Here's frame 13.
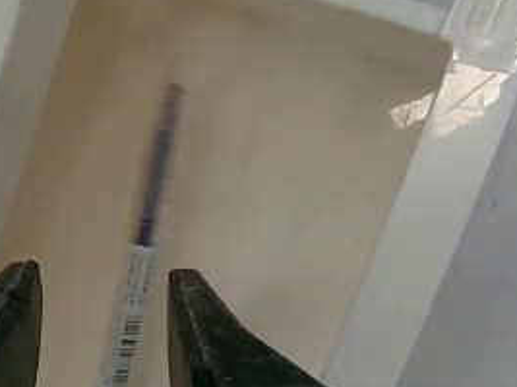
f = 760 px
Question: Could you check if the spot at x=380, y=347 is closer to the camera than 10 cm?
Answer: no

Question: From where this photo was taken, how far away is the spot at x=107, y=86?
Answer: The spot at x=107, y=86 sits about 23.9 cm away.

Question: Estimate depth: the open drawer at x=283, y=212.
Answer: About 22.4 cm.

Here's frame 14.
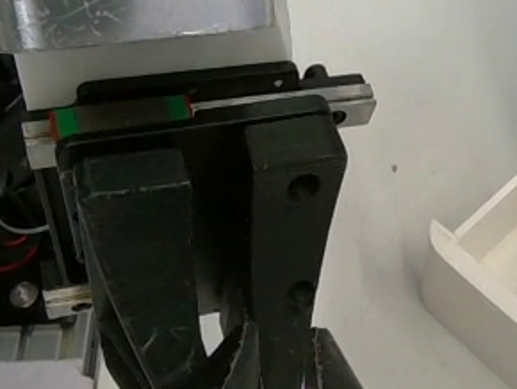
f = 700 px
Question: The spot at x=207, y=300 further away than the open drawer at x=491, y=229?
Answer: no

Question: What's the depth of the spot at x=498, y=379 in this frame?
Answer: It's about 42.6 cm away.

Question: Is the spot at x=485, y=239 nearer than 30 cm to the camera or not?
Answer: no

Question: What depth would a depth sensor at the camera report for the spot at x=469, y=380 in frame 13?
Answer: That's 36.8 cm.

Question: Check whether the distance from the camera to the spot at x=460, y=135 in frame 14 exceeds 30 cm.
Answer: yes

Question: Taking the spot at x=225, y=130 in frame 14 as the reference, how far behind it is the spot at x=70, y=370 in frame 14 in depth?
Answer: 31.5 cm more distance.

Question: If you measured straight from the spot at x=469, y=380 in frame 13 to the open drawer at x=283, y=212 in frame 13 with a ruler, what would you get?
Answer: 18.7 cm

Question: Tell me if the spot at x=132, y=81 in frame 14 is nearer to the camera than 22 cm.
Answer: yes

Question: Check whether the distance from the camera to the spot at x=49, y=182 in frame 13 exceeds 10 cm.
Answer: yes

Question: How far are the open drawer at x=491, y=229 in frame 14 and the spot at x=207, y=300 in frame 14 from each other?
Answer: I'd say 30.0 cm.

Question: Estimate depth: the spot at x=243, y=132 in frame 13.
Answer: About 22.7 cm.

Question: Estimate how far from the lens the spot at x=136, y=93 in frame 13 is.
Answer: The spot at x=136, y=93 in frame 13 sits about 23.6 cm away.

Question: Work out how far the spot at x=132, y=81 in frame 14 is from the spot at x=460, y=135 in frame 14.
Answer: Around 42.3 cm.

